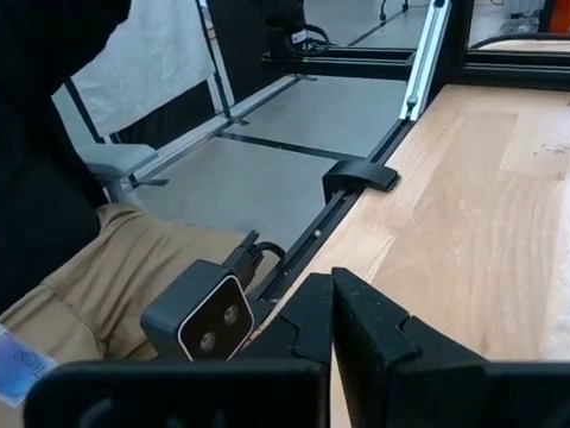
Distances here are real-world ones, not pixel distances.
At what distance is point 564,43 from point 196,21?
88.50 inches

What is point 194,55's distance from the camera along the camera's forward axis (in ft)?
7.72

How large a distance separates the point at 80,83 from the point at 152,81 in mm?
411

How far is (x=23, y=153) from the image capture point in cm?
57.4

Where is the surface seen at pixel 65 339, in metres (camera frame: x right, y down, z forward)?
(-0.303, 0.174, 0.537)

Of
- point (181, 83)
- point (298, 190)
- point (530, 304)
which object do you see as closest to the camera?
point (530, 304)

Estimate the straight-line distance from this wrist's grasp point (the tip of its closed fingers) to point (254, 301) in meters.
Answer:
0.14

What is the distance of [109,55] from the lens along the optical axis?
6.361ft

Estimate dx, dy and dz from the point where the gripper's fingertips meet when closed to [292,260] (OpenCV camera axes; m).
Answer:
(-0.008, 0.014, 0.159)

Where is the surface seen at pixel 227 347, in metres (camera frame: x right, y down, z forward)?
(-0.030, 0.069, 0.199)

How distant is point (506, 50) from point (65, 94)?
1917 mm

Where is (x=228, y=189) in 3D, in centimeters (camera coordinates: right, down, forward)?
(-27.5, -11.9, 190.0)

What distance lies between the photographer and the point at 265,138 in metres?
2.28

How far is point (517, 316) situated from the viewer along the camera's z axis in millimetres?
205

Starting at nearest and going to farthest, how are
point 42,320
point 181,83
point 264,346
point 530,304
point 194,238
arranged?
1. point 264,346
2. point 530,304
3. point 42,320
4. point 194,238
5. point 181,83

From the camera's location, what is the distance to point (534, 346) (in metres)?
0.19

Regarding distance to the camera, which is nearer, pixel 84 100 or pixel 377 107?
pixel 84 100

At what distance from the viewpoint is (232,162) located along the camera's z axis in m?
2.12

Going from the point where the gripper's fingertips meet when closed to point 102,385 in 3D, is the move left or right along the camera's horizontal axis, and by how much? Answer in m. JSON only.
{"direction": "left", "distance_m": 0.030}

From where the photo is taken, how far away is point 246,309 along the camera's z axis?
20.8 cm

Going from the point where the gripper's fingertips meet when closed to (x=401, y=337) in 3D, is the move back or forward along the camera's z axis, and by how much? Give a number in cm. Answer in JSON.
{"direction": "back", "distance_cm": 4.3}

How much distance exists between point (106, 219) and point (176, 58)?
1.79 m

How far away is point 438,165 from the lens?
1.086 feet

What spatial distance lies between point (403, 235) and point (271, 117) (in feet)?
7.72

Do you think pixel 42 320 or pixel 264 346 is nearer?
pixel 264 346

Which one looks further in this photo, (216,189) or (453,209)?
(216,189)

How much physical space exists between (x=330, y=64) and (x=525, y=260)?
410 millimetres
